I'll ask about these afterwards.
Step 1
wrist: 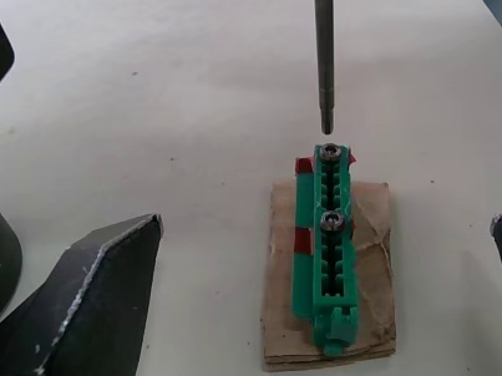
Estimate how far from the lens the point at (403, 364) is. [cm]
Somewhere near 9.5 cm.
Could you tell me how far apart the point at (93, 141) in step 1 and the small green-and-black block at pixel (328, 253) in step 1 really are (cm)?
Around 8.3 cm.
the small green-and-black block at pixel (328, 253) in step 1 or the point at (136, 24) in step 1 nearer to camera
The small green-and-black block at pixel (328, 253) in step 1 is nearer the lens.
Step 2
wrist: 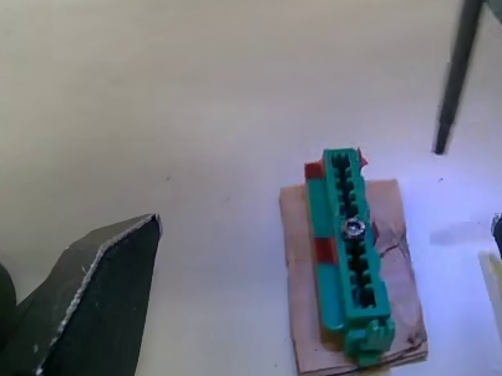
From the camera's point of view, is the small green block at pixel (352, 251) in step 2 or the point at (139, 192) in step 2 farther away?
The farther one is the point at (139, 192) in step 2.
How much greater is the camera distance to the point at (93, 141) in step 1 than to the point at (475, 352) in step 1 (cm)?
Just about 5.4 cm.
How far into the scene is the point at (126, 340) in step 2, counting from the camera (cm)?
8.5 cm or so.
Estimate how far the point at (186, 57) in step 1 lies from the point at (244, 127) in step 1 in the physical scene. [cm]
approx 4.5 cm
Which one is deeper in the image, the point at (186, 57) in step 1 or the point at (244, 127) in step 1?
I'd go with the point at (186, 57) in step 1.
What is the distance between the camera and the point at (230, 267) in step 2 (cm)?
I'd estimate 11.0 cm.
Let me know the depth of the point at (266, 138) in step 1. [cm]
Around 14.2 cm.
